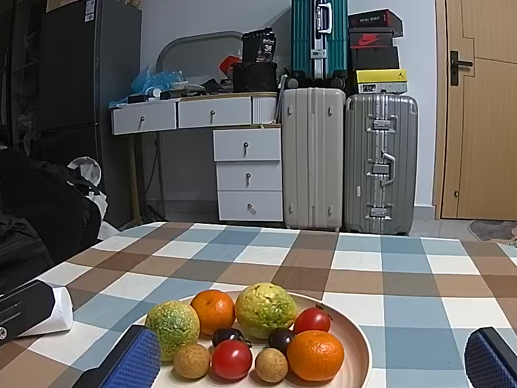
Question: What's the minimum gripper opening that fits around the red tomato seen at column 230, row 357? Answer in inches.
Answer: 1.3 inches

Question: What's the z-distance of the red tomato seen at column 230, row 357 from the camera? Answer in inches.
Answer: Estimated at 11.3 inches.

